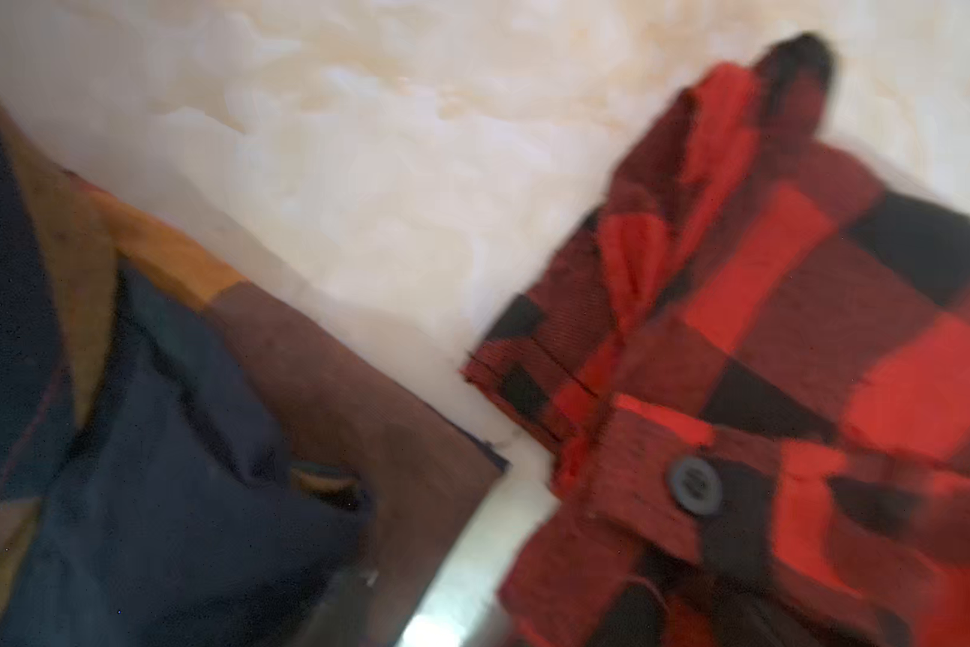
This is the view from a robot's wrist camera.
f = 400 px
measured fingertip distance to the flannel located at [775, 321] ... 81 mm
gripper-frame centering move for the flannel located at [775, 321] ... 55 mm to the right; 54 mm up
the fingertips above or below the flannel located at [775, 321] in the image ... below
